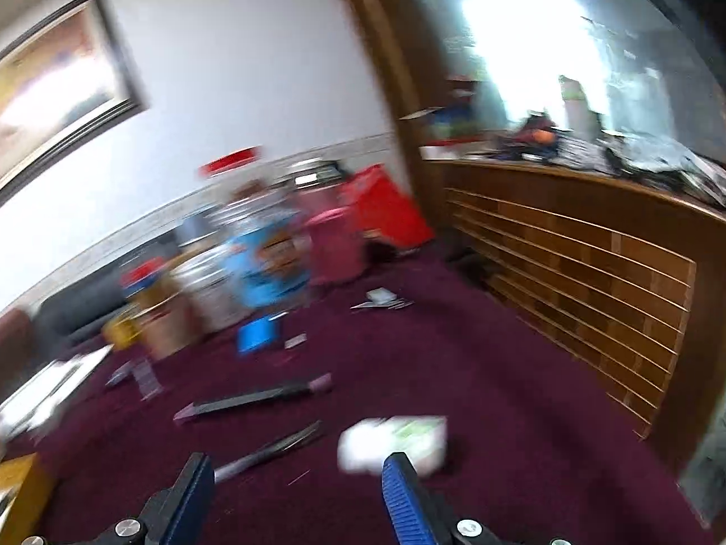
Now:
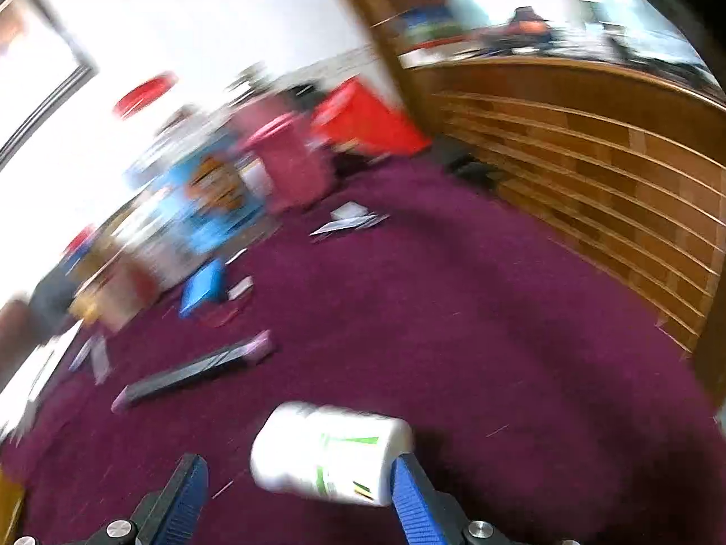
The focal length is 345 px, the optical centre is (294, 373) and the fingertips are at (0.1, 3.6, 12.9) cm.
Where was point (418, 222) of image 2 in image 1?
[437, 309]
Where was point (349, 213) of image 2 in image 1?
[382, 296]
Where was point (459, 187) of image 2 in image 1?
[468, 284]
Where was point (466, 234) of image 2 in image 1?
[475, 323]
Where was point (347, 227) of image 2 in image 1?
[381, 306]
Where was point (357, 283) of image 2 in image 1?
[392, 348]
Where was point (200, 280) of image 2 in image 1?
[256, 328]
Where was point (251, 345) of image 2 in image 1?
[316, 382]
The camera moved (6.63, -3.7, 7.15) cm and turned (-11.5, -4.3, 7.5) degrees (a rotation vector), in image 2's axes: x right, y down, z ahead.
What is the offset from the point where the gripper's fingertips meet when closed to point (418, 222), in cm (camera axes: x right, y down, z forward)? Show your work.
In image 1: (437, 309)
Lens distortion: large, but it mostly cancels out here
Without the rotation = (437, 309) rotated by (11.5, 4.3, -7.5) degrees = (464, 207)
Disparity in x = 464 - 418 = 46 px
Pixels from centre = 464 - 294 = 170 px
Depth = (focal length * move right - pixels from centre * move ahead) / disparity = (345 * 6.63 - 170 * 7.15) / 46 = (2287.35 - 1215.5) / 46 = 1071.85 / 46 = 23.3 cm
Right of the camera: about 9.5 cm
Down from the camera: about -11.5 cm
Offset = (right, down, depth) - fingertips = (9.5, -11.5, 23.3) - (0.1, 3.6, 12.9) = (9.4, -15.1, 10.4) cm
If I closed now, would that point be between the fingertips? no
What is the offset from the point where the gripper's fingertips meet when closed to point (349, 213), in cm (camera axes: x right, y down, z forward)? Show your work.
In image 1: (382, 296)
Lens distortion: large, but it mostly cancels out here
Without the rotation = (382, 296) rotated by (11.5, 4.3, -7.5) degrees = (401, 202)
Disparity in x = 401 - 349 = 52 px
Pixels from centre = 401 - 294 = 107 px
Depth = (focal length * move right - pixels from centre * move ahead) / disparity = (345 * 6.63 - 107 * 7.15) / 52 = (2287.35 - 765.05) / 52 = 1522.3 / 52 = 29.3 cm
Right of the camera: about 5.2 cm
Down from the camera: about -14.9 cm
Offset = (right, down, depth) - fingertips = (5.2, -14.9, 29.3) - (0.1, 3.6, 12.9) = (5.1, -18.5, 16.4) cm
If I closed now, would that point be between the fingertips? no
